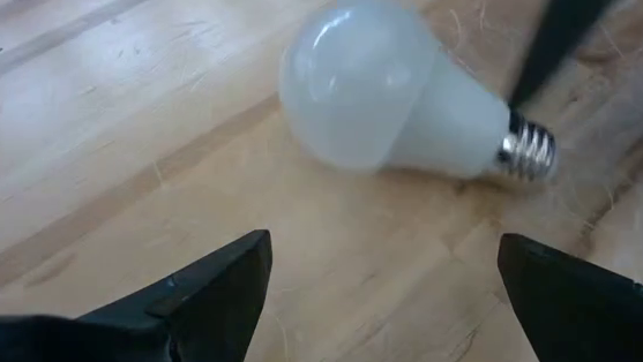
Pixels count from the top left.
Input: What's the distance to point <591, 129> from the camera position? No need to be exact. Don't use digits.
Output: Sixteen centimetres.
Input: Out of point <255, 152> and point <157, 302>, which one is the farther away?
Output: Point <255, 152>.
Input: At what distance from the camera does point <69, 127> appear? No need to be exact. Don't use digits.
Output: Nineteen centimetres.
Input: Estimate the real-world distance between point <157, 302> and point <255, 152>. No need to be exact. Don't use digits.
Output: Eleven centimetres.
Input: how far is point <591, 129> from point <5, 159> in real life
No need to be exact. Don't use digits.
Output: Twenty-seven centimetres.
Input: Which is further into the scene, point <543, 310> or point <5, 159>?
Output: Point <5, 159>.
Input: Compute the depth of point <154, 220> in camera coordinates. No need to be exact. Don't use digits.
Output: Fifteen centimetres.
